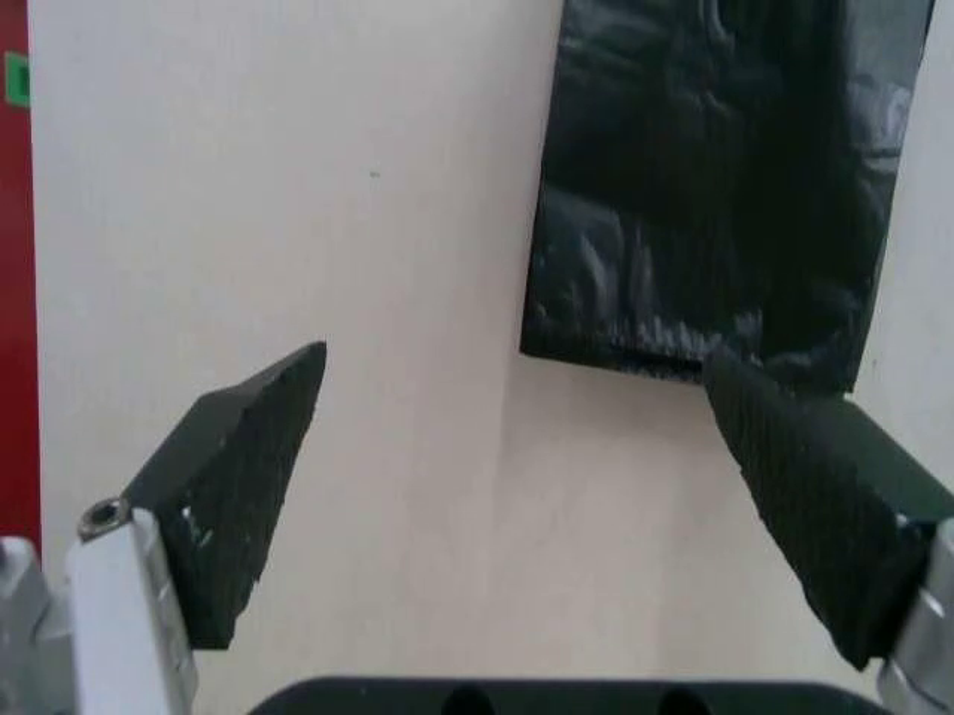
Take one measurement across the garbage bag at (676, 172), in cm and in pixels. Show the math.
True size ≈ 29.9 cm
Edge pixels: (544, 155), (890, 200)
Apparent size = sqrt((890 - 544)^2 + (200 - 155)^2) = 349 px
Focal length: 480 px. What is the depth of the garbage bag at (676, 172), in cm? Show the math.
Depth = focal length * true size / apparent size = 480 * 29.9 / 349 = 41.1 cm
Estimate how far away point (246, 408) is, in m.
0.091
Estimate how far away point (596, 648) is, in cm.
51.2
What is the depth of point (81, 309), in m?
0.420
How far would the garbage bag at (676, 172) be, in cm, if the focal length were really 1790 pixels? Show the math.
Depth = focal length * true size / apparent size = 1790 * 29.9 / 349 = 153.4 cm
